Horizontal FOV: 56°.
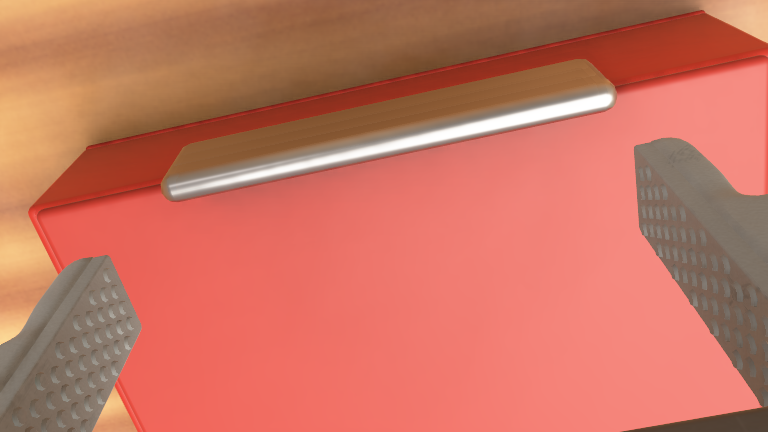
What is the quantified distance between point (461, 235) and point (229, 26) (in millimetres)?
106

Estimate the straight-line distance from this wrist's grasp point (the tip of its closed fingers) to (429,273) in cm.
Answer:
6.9

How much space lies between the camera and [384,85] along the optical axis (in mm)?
243

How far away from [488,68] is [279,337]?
11.0 cm

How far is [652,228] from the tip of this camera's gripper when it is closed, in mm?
56

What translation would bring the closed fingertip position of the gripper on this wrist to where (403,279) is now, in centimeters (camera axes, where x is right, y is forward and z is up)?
(0.8, 6.6, -1.4)

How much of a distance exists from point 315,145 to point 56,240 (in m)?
0.087

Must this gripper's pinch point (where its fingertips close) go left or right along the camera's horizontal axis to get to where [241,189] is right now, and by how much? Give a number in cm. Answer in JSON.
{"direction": "left", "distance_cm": 3.8}

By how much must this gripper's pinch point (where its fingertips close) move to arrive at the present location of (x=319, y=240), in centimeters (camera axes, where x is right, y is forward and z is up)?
(-1.7, 6.0, -0.2)

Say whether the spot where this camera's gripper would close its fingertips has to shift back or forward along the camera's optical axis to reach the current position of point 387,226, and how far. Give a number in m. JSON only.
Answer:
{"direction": "forward", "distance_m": 0.058}

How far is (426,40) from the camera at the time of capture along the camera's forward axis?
24.4 centimetres

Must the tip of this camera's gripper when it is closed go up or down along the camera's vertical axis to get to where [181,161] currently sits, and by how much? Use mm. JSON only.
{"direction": "up", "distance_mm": 20}

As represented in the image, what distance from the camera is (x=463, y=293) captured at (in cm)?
22.2

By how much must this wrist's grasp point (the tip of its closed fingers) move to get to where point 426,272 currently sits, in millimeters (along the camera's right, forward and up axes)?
(15, 65, -12)

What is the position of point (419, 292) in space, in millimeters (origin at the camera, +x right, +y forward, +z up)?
(11, 221, -24)

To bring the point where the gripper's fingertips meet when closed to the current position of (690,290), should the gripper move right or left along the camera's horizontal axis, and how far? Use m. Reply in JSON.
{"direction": "right", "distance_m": 0.055}

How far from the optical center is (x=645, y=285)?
22.1cm

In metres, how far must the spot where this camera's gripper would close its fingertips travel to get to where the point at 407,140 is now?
0.038

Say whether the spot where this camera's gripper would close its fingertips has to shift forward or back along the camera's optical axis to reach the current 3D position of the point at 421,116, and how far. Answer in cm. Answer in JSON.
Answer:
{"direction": "forward", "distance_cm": 3.1}

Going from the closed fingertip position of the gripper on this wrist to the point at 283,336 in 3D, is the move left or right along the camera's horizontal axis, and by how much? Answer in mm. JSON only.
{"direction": "left", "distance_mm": 30}
